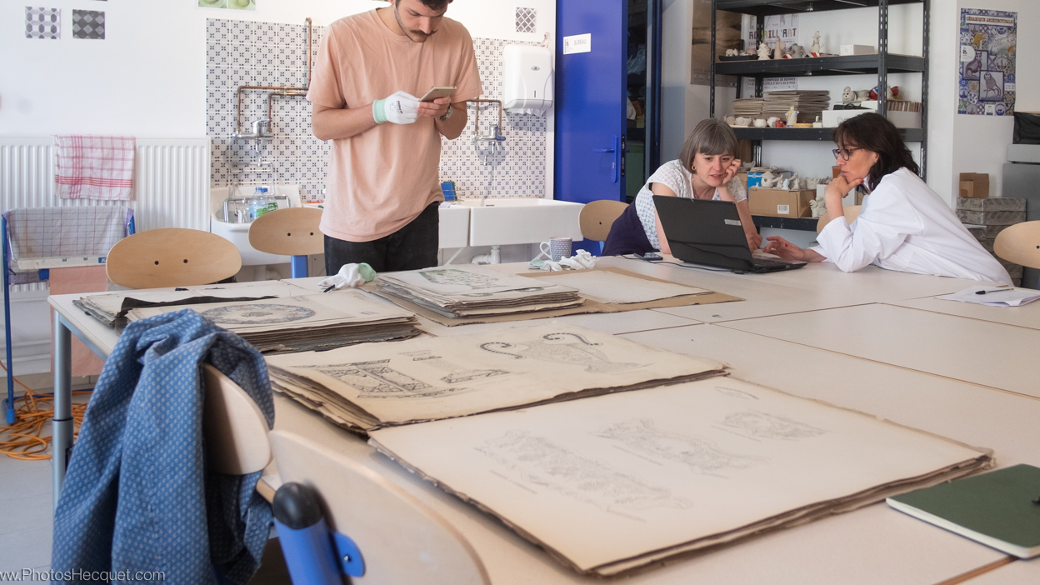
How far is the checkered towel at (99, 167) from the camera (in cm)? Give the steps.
Edges: (55, 167), (134, 167)
Physical span ≈ 36.2 cm
Span in the image = 134 - 55 = 79 px
Focal length ≈ 880 px
Distance = focal length · physical span / span in the image = 880 · 36.2 / 79 = 403.2 cm
